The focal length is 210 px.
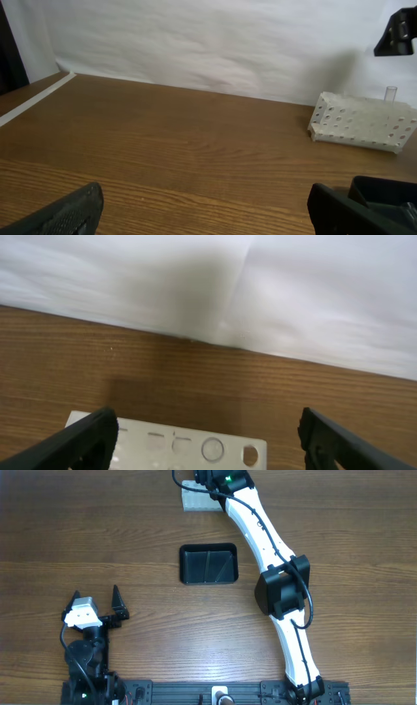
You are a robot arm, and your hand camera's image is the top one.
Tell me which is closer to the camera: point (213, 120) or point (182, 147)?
point (182, 147)

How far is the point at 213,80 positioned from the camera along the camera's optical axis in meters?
0.626

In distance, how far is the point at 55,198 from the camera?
28.6cm

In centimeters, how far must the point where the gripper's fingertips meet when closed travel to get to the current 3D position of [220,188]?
24.0

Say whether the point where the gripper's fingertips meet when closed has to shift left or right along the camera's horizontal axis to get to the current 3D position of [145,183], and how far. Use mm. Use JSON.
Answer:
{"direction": "left", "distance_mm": 89}

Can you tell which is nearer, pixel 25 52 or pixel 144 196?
pixel 144 196

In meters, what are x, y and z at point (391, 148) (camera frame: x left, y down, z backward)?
(-0.394, 0.064, -0.438)

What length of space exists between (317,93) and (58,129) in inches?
25.16

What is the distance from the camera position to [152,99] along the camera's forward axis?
568 mm

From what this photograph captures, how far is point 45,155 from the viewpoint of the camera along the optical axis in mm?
355

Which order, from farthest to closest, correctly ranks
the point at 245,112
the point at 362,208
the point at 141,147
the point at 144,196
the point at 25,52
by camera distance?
the point at 25,52
the point at 245,112
the point at 141,147
the point at 144,196
the point at 362,208

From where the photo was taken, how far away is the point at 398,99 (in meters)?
0.560

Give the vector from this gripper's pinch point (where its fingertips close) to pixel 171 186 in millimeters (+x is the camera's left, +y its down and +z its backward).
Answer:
(49, 68, -224)

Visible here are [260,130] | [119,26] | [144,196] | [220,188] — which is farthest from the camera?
[119,26]

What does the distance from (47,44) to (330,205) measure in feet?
2.732

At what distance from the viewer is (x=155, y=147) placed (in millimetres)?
399

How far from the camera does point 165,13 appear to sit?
21.78 inches

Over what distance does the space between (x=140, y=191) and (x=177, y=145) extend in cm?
12.0

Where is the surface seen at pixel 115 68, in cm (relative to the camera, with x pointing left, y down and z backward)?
(27.8, -15.4, -65.9)

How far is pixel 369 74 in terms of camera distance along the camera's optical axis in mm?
547

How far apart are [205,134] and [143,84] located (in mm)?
313

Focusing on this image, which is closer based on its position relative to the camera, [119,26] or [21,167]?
[21,167]

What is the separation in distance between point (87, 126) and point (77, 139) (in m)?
0.043

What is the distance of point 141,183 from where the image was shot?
0.321 m

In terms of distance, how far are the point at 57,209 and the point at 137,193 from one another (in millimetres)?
250

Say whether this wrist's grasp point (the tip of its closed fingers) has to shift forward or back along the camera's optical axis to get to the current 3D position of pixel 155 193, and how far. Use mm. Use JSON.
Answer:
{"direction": "forward", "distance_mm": 212}

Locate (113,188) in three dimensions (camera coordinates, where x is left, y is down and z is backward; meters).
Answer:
(0.133, 0.103, -0.308)
